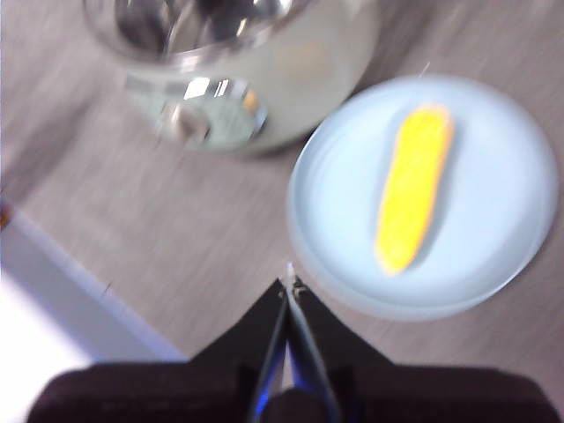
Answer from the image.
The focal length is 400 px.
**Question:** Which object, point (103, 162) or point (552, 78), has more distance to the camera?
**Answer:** point (103, 162)

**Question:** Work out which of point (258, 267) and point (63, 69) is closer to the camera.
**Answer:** point (258, 267)

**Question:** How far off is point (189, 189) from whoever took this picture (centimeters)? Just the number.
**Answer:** 40.9

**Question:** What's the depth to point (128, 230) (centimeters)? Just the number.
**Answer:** 40.9

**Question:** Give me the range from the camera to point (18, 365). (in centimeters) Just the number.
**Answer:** 38.0

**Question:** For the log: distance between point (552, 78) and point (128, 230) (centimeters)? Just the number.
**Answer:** 42.5

